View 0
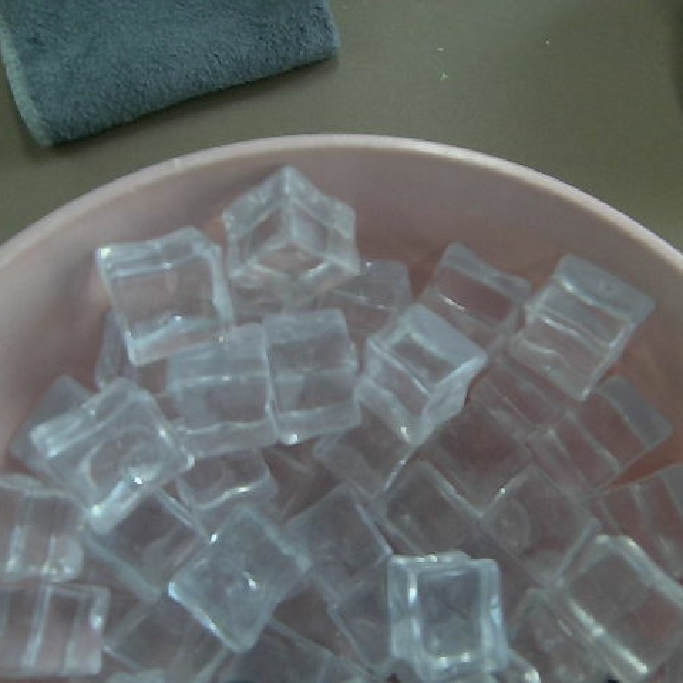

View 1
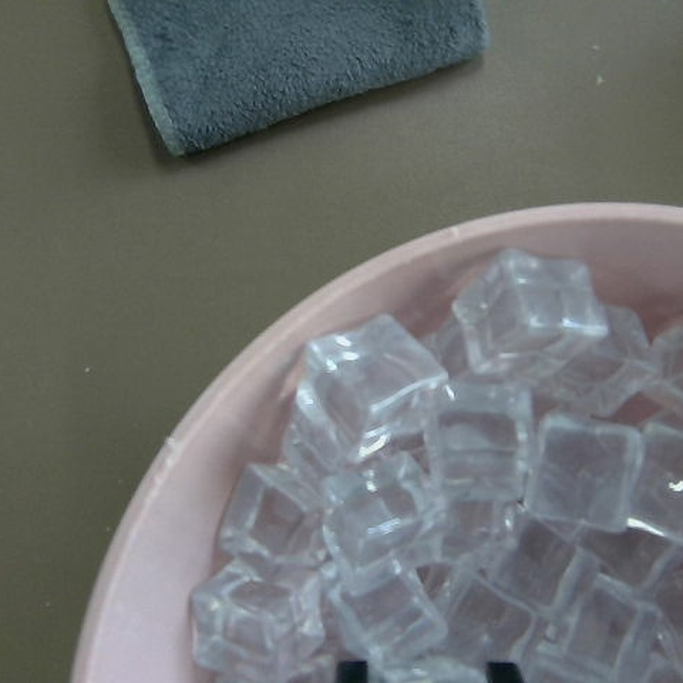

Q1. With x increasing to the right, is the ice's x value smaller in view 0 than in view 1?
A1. yes

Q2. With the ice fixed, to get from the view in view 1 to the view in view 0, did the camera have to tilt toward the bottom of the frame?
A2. yes

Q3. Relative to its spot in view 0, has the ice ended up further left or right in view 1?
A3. right

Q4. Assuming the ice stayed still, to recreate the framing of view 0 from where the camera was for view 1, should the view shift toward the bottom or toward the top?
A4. toward the bottom

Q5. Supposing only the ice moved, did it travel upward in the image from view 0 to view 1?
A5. no

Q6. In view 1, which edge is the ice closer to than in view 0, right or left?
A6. right

